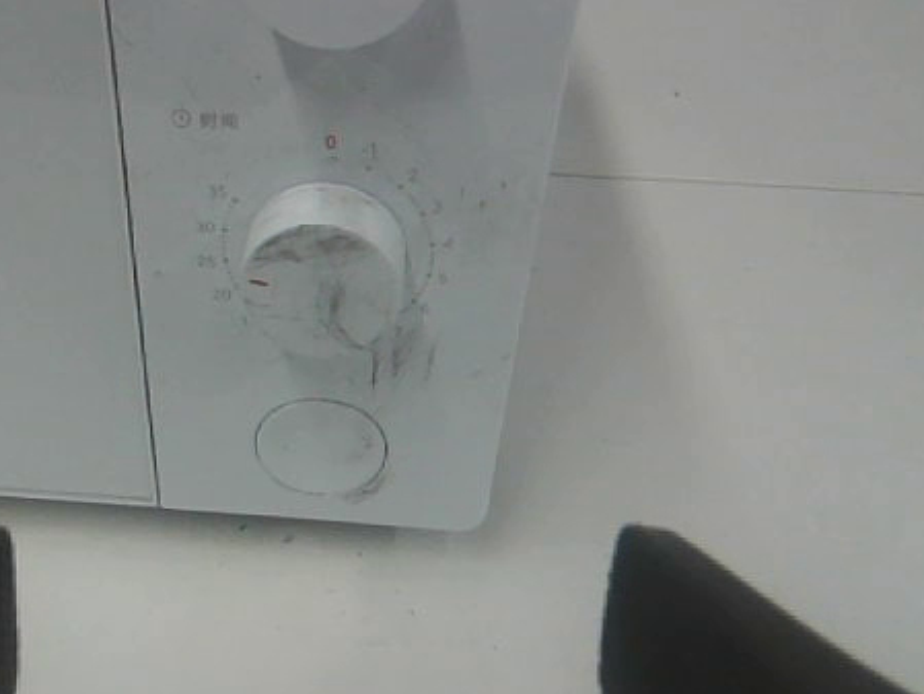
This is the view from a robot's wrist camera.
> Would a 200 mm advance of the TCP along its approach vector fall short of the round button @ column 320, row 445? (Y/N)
N
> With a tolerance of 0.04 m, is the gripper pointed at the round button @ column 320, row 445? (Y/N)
N
